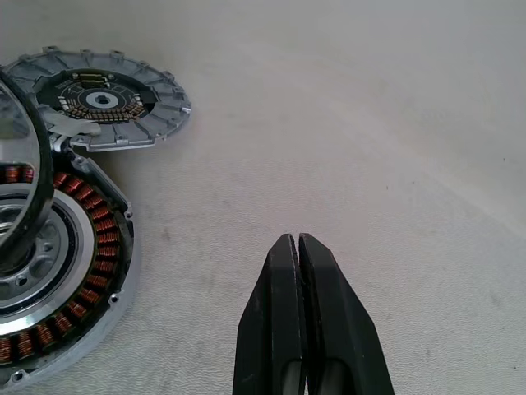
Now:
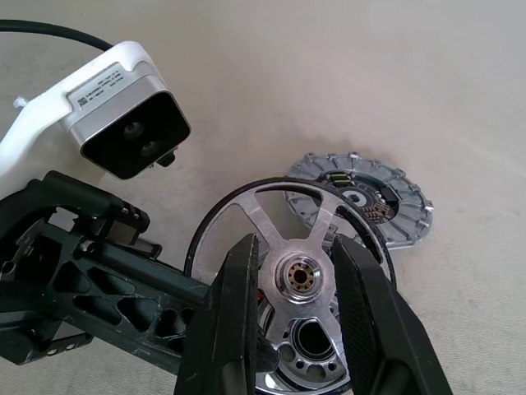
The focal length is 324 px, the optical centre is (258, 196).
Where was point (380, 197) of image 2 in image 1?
[138, 99]
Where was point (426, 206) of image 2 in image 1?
[184, 108]
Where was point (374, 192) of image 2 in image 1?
[132, 94]
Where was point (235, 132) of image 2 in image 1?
out of view
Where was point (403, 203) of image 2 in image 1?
[159, 105]
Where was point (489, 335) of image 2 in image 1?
[236, 230]
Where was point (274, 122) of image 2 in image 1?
[21, 12]
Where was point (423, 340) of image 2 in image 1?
on the gripper
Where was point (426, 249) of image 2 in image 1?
[187, 155]
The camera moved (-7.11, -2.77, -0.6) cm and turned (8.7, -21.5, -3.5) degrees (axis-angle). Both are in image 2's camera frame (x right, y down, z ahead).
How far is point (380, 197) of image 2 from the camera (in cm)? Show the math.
Same point in image 1: (138, 99)
Lens distortion: small
Without the rotation = (138, 99) rotated by (-8.7, 21.5, 3.5) degrees = (271, 152)
Disparity in x = 271 - 380 = -109 px
Pixels from centre = 271 - 258 = 13 px
Depth = (focal length · move right - pixels from centre · move ahead) / disparity = (324 · (-7.11) - 13 · (-0.6)) / (-109) = (-2303.64 - (-7.8)) / (-109) = -2295.84 / (-109) = 21.1 cm
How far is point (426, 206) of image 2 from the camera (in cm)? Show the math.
Same point in image 1: (184, 108)
Lens distortion: small
Without the rotation = (184, 108) rotated by (-8.7, 21.5, 3.5) degrees = (312, 160)
Disparity in x = 312 - 426 = -114 px
Pixels from centre = 312 - 258 = 54 px
Depth = (focal length · move right - pixels from centre · move ahead) / disparity = (324 · (-7.11) - 54 · (-0.6)) / (-114) = (-2303.64 - (-32.4)) / (-114) = -2271.24 / (-114) = 19.9 cm
